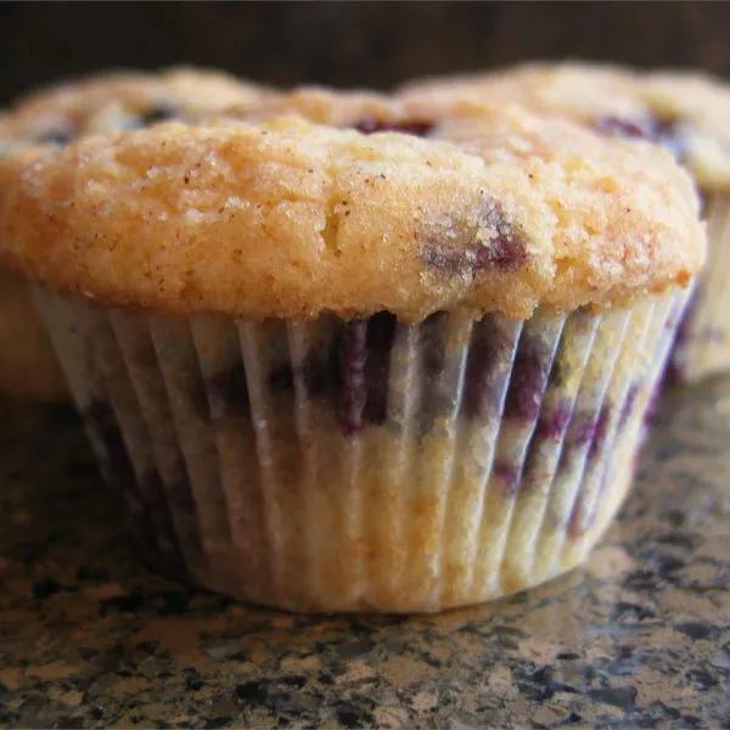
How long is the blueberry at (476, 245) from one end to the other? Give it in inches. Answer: Around 0.4 inches long.
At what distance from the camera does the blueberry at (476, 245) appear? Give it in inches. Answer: It's about 5.5 inches away.
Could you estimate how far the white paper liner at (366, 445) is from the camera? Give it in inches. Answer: About 6.0 inches from the camera.
